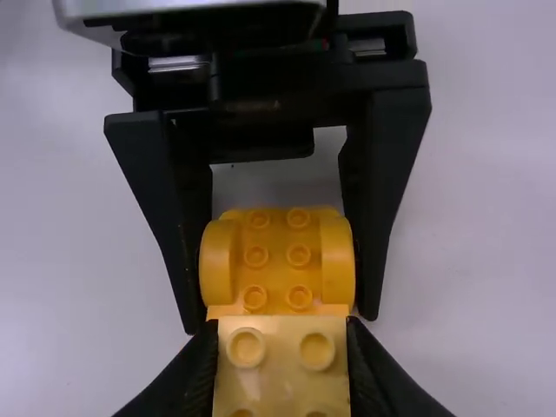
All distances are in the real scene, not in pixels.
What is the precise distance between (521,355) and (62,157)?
0.241m

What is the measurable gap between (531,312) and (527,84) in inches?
5.38

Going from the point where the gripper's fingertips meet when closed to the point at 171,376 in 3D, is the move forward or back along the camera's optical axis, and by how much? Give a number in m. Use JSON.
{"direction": "back", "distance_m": 0.032}

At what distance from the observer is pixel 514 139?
0.570ft

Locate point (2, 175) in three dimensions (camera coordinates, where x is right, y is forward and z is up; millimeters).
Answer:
(-158, 193, 21)

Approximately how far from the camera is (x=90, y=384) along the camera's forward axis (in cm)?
13.0

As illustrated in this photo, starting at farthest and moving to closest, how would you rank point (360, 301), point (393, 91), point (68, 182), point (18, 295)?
1. point (68, 182)
2. point (18, 295)
3. point (360, 301)
4. point (393, 91)

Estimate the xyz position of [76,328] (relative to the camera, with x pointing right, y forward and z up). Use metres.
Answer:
(-0.085, 0.142, -0.049)

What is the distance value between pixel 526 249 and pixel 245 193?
0.127 metres

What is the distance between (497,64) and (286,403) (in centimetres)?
22.4

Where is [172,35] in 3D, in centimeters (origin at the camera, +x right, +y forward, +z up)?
(-2.3, 7.3, 3.8)

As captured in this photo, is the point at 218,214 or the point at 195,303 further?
the point at 218,214

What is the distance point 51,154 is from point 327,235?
175 millimetres

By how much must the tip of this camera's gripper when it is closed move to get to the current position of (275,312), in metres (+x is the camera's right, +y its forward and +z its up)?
(-0.002, 0.019, 0.002)

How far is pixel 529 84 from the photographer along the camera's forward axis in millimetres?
193

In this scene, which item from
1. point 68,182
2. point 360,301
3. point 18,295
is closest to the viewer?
point 360,301

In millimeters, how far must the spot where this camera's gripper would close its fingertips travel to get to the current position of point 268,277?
29

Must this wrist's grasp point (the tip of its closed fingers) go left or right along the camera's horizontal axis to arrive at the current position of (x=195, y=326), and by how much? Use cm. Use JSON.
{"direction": "left", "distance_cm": 3.0}

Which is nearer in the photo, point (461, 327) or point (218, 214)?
point (461, 327)

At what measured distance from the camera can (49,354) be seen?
13.7 centimetres

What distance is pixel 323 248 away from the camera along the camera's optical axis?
0.117 meters

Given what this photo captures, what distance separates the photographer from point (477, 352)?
124 millimetres

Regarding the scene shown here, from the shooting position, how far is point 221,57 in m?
0.101

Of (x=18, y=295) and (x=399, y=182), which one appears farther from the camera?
(x=18, y=295)

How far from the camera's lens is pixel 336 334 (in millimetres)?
91

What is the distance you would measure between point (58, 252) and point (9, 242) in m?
0.029

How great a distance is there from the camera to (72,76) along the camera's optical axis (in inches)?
9.33
